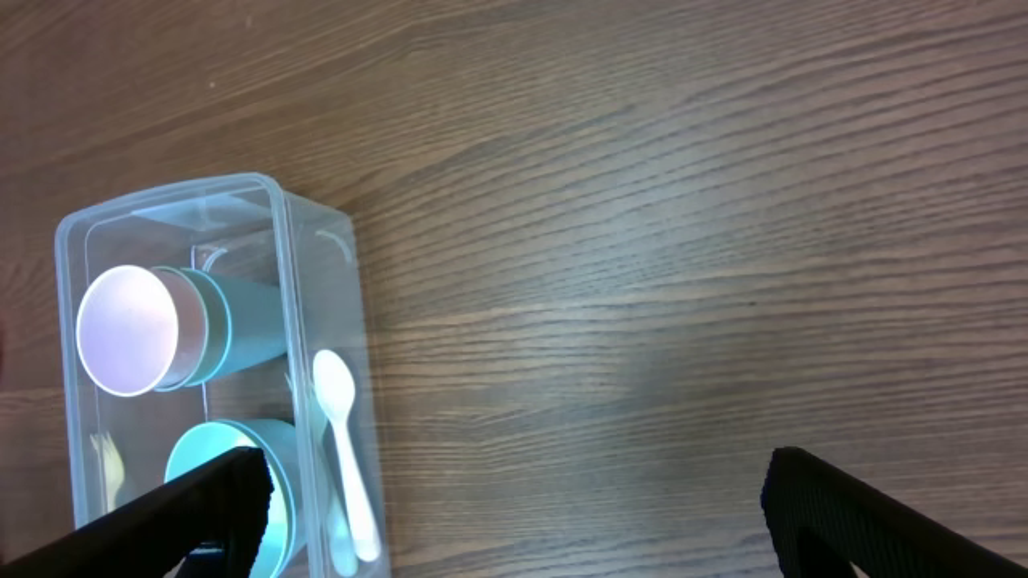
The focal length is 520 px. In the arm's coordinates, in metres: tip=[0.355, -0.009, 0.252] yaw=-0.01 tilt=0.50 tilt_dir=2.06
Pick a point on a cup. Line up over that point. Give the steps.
Cup: pixel (140, 326)
Spot straight below the gripper: (611, 343)
Gap right in the image ≈ -0.256 m
Gap up in the image ≈ 0.011 m
Image right, in the arm's axes = (cos(yaw), sin(yaw)) = (cos(-0.01), sin(-0.01)) = (1.000, -0.010)
Image up, in the arm's axes = (-sin(yaw), cos(yaw)) = (0.010, 1.000)
Move = gap right · image right + gap up · image up = -0.256 · (1.000, -0.010) + 0.011 · (0.010, 1.000) = (-0.256, 0.014) m
New position = tip + move = (0.355, -0.009) + (-0.256, 0.014) = (0.099, 0.005) m
Distance to move = √((-0.256)² + 0.014²) = 0.256 m
Already lined up (within 0.02 m)? 0.256 ≥ 0.02, so no
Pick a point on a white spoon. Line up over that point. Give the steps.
White spoon: pixel (333, 378)
Spot straight below the gripper: (611, 343)
Gap right in the image ≈ -0.198 m
Gap up in the image ≈ -0.031 m
Image right, in the arm's axes = (cos(yaw), sin(yaw)) = (cos(-0.01), sin(-0.01)) = (1.000, -0.010)
Image up, in the arm's axes = (-sin(yaw), cos(yaw)) = (0.010, 1.000)
Move = gap right · image right + gap up · image up = -0.198 · (1.000, -0.010) + (-0.031) · (0.010, 1.000) = (-0.198, -0.029) m
New position = tip + move = (0.355, -0.009) + (-0.198, -0.029) = (0.157, -0.038) m
Distance to move = √((-0.198)² + (-0.029)²) = 0.200 m
Already lined up (within 0.02 m)? 0.200 ≥ 0.02, so no
